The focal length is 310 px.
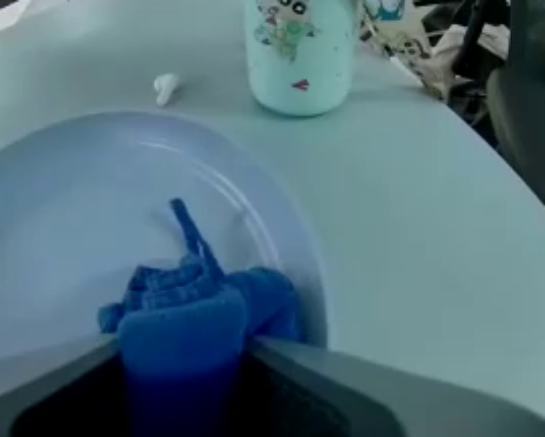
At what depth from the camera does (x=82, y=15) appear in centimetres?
37.1

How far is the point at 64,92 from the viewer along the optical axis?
0.798 ft

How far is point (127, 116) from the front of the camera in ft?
0.550

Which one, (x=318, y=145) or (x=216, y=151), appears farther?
(x=318, y=145)

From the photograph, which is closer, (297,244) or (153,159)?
(297,244)

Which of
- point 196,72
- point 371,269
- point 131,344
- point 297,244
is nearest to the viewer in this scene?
point 131,344

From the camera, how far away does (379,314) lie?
0.144 m

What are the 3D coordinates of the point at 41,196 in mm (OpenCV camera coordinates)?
(-151, -12, 162)

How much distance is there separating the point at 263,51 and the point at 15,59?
0.410m

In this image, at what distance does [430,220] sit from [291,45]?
4.88 inches

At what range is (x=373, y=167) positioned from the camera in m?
0.190

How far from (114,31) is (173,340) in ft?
1.329

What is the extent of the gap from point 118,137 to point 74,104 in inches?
4.58

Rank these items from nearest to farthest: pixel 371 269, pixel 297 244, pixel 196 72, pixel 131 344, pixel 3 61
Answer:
pixel 131 344 → pixel 297 244 → pixel 371 269 → pixel 196 72 → pixel 3 61

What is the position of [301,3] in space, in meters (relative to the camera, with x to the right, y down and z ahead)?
(0.021, -0.110, 0.140)

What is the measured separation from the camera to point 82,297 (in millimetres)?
136

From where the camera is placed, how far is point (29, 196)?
0.524ft

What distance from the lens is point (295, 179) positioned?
0.184 meters

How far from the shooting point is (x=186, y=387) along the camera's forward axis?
81 millimetres

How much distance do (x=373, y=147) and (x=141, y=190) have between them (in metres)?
0.150

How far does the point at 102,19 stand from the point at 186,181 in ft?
1.267

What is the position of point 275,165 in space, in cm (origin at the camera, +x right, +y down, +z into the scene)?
(0.2, -3.3, 19.0)
